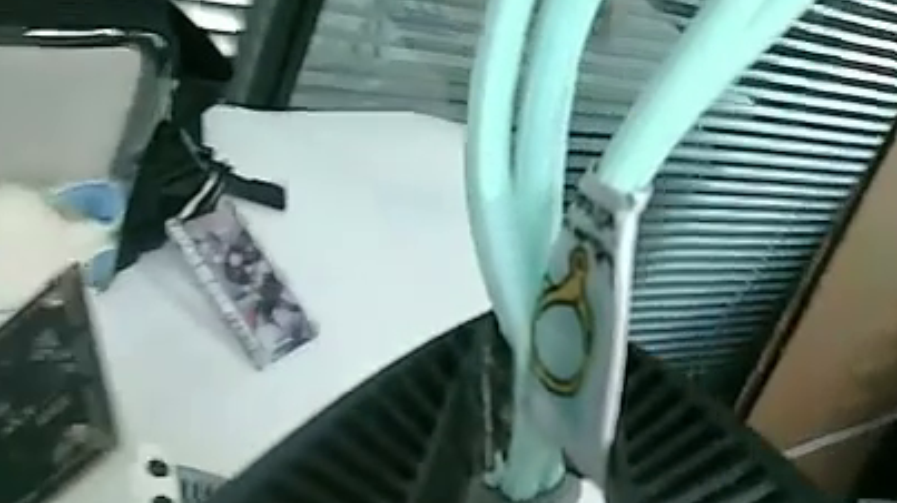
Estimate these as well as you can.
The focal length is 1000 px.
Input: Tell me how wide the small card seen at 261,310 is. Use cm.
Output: Looks like 4cm.
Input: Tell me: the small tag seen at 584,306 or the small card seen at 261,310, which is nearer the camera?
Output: The small tag is closer to the camera.
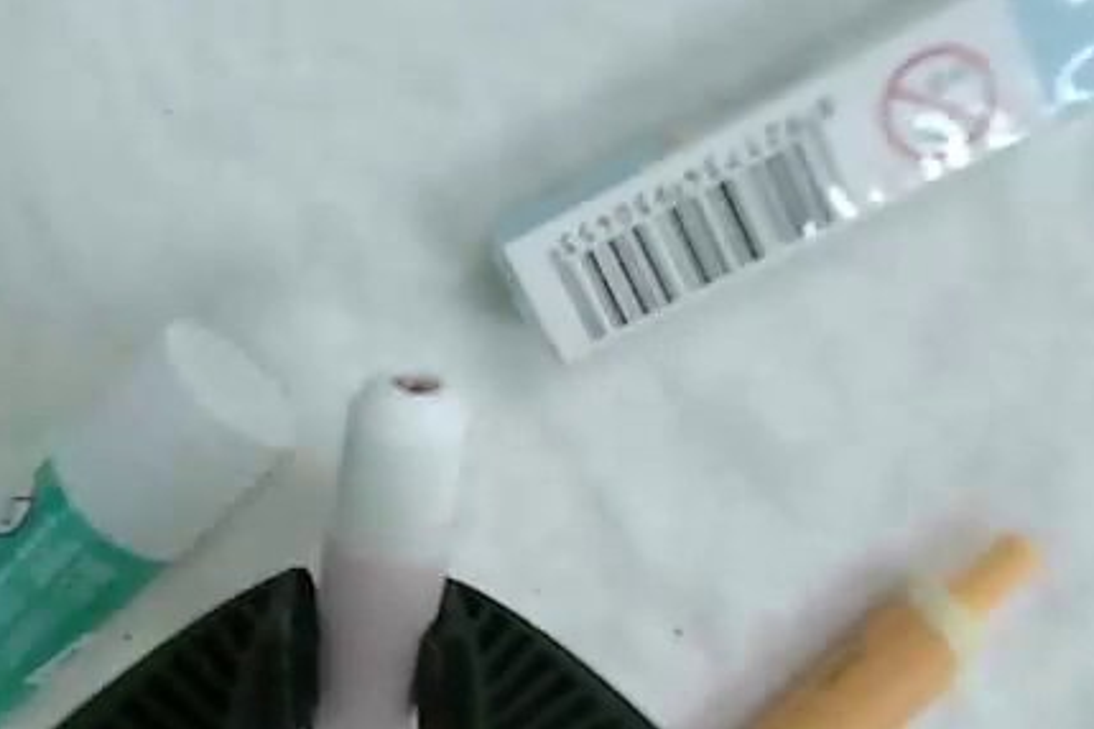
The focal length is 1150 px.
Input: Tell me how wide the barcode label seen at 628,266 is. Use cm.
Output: Looks like 1cm.
